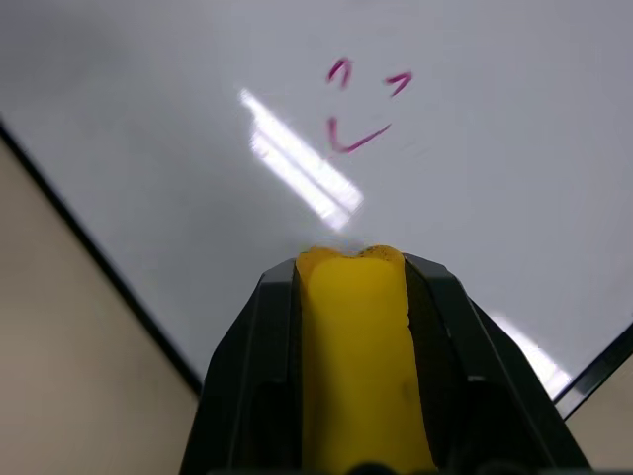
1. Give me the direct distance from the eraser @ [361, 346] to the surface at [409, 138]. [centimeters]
~7.2 centimetres
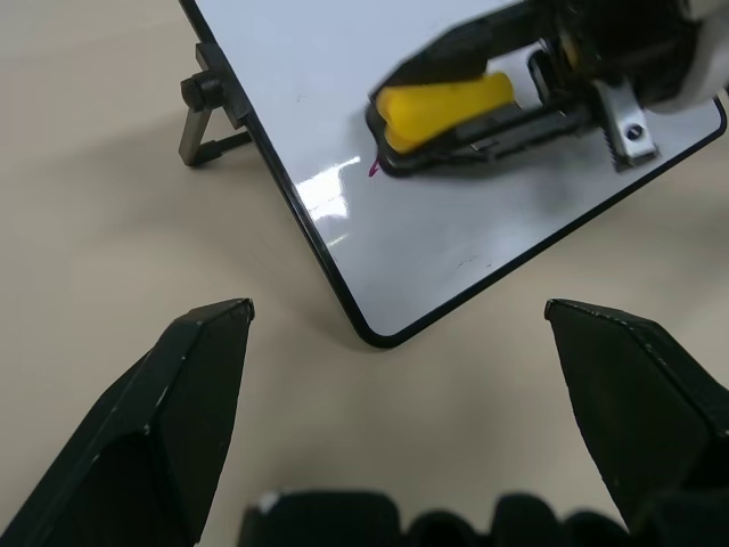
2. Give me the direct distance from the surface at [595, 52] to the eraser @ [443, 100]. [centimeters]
~5.2 centimetres
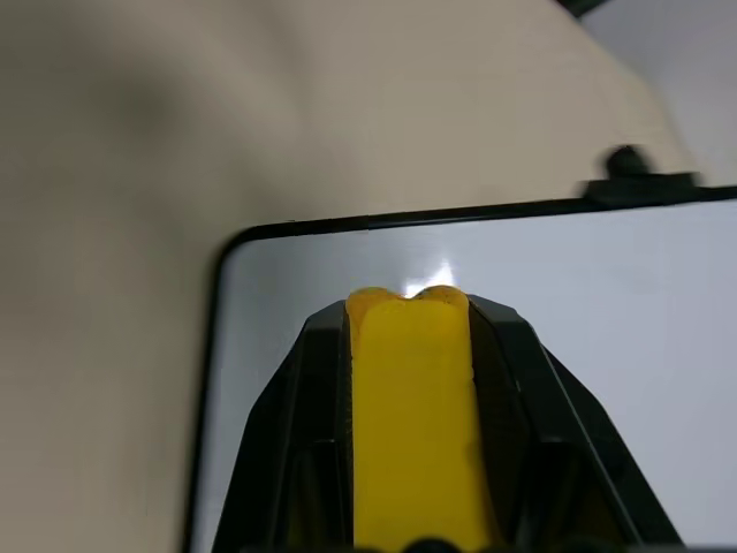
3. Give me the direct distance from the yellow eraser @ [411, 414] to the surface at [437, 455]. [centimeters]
~0.8 centimetres
